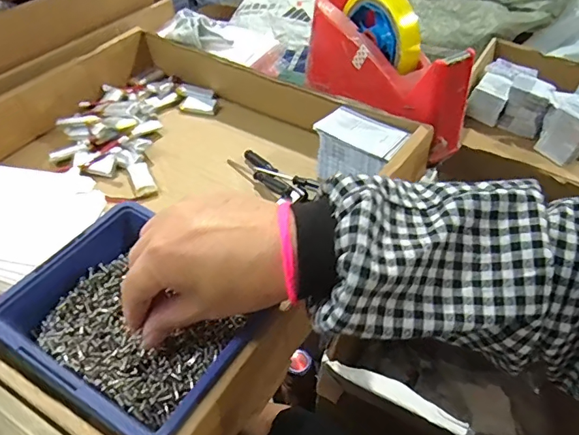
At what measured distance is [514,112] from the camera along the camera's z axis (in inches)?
29.57

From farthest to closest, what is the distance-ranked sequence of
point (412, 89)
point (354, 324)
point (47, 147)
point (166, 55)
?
point (166, 55) > point (47, 147) > point (412, 89) > point (354, 324)

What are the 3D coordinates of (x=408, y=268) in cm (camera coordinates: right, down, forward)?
(5.6, 2.4, 22.1)

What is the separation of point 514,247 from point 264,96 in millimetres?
342

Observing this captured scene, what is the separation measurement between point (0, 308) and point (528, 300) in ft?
0.97

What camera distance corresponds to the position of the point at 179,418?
0.800ft

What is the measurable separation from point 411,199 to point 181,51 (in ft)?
1.29

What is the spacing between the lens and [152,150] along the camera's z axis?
0.48m

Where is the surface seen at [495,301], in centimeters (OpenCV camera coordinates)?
(10.2, 4.2, 22.8)

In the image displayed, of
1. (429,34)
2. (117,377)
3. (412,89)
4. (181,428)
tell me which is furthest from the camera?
(429,34)

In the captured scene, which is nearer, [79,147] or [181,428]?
[181,428]

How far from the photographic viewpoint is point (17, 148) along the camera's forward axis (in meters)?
0.48

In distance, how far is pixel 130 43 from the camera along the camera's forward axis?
550 mm

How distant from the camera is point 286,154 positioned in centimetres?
47.7

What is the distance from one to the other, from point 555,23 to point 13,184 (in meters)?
1.30

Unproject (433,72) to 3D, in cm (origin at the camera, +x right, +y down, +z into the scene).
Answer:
(12.4, -12.4, 40.9)

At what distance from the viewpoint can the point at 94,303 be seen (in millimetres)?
311

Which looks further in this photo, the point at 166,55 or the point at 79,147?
the point at 166,55

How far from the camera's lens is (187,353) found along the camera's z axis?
0.956 ft

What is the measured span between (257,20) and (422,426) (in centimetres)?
103.8

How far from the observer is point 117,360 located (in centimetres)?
28.4

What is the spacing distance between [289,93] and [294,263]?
11.89 inches

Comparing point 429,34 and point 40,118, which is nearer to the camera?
point 40,118
